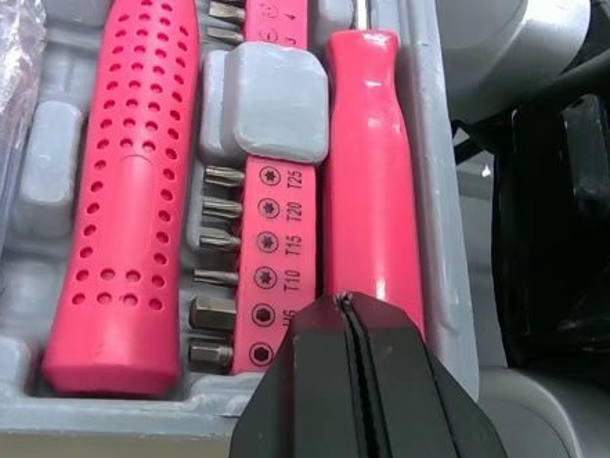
how far away is the pink tool handle at <370, 184> from the camera in this shot
A: 16.8 centimetres B: 8.4 centimetres C: 11.9 centimetres
Answer: C
Which is further into the scene, the spot at pixel <165, 165> or the spot at pixel <364, 349>?
A: the spot at pixel <364, 349> B: the spot at pixel <165, 165>
Answer: B
How far away does the spot at pixel <10, 51> sit from the point where this was shot?
A: 15.8 centimetres B: 10.8 centimetres C: 7.4 centimetres D: 5.0 centimetres
Answer: B
